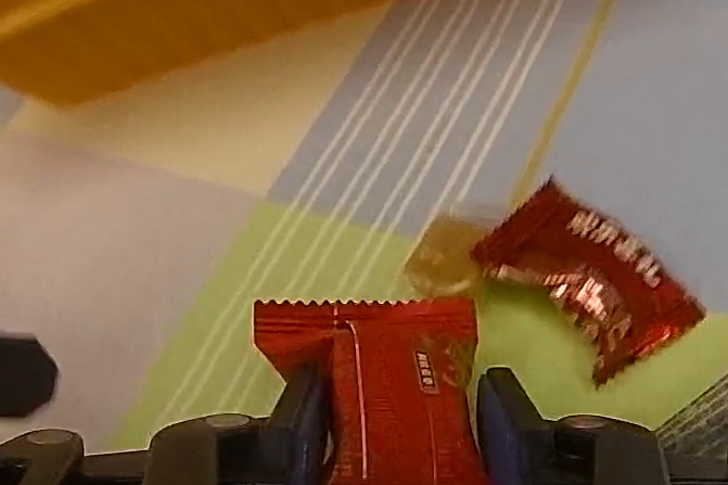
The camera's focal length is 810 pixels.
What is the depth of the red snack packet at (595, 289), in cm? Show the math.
True span ≈ 5.0 cm
Endpoints: (515, 211), (656, 348)
Apparent span = √((656 - 515)² + (348 - 211)²) = 197 px
Depth = focal length × true span / apparent span = 810 × 5.0 / 197 = 20.6 cm
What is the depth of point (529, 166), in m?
0.232
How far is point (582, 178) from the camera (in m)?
0.224
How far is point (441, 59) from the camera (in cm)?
26.6
